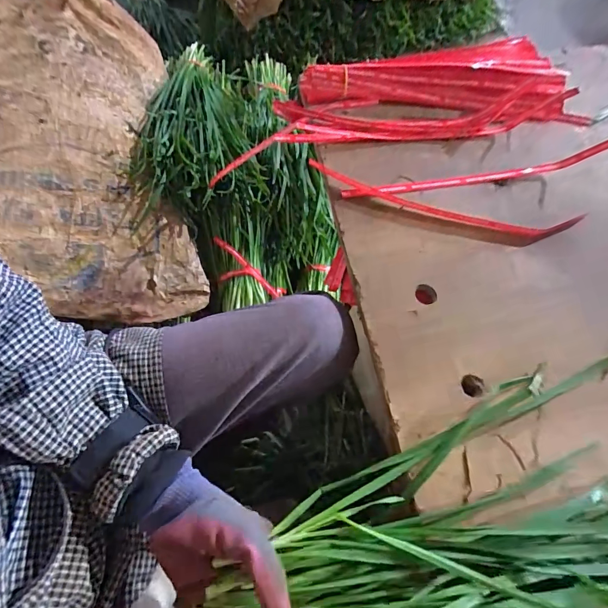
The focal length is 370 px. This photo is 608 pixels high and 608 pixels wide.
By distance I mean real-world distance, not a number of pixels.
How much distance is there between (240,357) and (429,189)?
29.6 cm

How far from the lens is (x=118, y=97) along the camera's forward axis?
66.8 centimetres

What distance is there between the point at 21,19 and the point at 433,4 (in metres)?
0.98

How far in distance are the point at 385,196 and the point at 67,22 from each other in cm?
71.7

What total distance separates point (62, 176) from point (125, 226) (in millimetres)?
128

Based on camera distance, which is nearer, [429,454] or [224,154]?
[429,454]

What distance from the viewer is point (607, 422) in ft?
1.21

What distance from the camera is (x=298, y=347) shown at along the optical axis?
1.233 feet

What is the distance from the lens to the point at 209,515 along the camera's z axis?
0.895 ft

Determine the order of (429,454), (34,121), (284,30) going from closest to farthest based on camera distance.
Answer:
(429,454) < (34,121) < (284,30)

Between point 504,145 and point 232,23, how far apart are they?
790 mm

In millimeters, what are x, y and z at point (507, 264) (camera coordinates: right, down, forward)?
(213, -43, 427)

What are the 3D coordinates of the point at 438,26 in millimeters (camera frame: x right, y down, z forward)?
(377, -797, 1109)

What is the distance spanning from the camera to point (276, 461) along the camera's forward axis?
2.226 feet

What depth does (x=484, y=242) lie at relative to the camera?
0.43 m

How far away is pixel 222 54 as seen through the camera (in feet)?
3.15

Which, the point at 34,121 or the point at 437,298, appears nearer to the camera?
the point at 437,298

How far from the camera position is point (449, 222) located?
441 millimetres

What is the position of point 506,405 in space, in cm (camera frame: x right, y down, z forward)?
(17.6, 9.0, 35.6)

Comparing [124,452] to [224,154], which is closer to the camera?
[124,452]

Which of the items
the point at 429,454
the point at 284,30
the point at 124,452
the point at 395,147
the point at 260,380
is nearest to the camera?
the point at 124,452

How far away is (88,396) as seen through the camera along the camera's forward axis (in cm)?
29.3

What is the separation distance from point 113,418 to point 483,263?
0.40 meters
